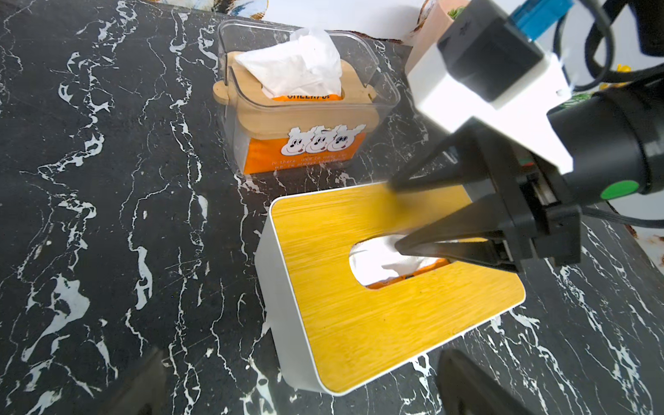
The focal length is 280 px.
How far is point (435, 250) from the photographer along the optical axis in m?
0.222

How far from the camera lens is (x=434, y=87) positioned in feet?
0.446

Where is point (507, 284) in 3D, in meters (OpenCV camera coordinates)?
(0.148, 0.061, 0.260)

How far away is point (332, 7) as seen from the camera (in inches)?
21.14

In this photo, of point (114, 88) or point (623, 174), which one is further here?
point (114, 88)

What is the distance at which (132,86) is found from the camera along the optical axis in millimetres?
313

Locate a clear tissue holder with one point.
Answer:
[304,131]

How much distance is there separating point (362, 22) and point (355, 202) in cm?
49.7

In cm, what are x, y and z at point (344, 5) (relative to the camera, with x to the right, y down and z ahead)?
(2.1, -36.2, 54.2)

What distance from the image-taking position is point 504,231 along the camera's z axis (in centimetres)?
18.7

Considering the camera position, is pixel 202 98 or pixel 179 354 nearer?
pixel 179 354

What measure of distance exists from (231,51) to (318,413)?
320 millimetres

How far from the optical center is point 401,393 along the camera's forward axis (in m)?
0.274

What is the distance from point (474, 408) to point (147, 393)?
0.307 ft

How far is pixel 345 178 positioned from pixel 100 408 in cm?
33.0

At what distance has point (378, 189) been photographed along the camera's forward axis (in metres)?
0.252

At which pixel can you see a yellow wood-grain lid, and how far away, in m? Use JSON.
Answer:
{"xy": [369, 308], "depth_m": 0.198}

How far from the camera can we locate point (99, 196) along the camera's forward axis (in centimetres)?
24.4

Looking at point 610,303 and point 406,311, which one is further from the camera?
point 610,303
